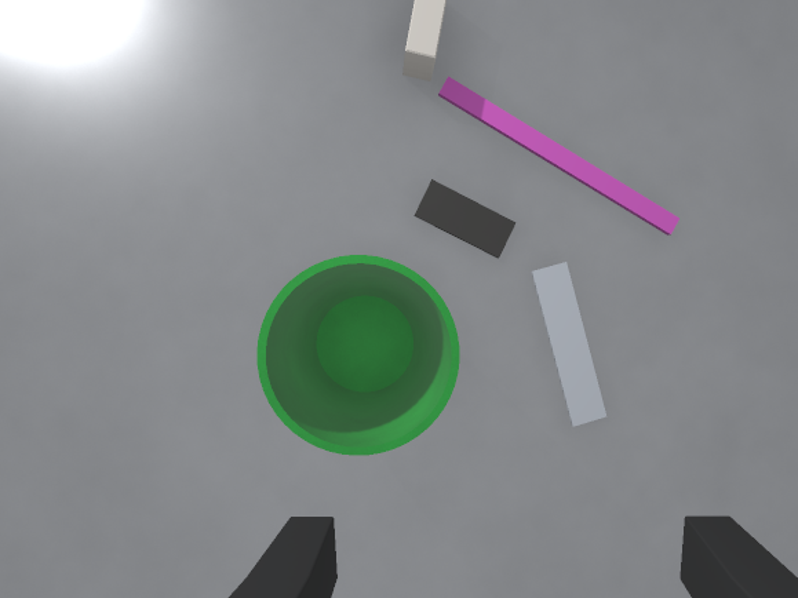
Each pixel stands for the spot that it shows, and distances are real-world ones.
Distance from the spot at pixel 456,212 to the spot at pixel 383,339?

9.4 cm

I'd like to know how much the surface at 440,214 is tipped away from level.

0 deg

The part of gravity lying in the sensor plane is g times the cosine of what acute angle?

87 deg

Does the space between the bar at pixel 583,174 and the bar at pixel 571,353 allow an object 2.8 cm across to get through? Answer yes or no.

Yes

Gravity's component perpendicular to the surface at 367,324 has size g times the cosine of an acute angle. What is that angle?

0 deg

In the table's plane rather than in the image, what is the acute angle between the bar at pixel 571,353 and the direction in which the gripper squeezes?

75 deg

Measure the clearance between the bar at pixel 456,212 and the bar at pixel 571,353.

2.4 cm

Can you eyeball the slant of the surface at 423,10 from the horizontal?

0 deg

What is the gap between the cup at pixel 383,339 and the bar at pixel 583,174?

12.6 cm

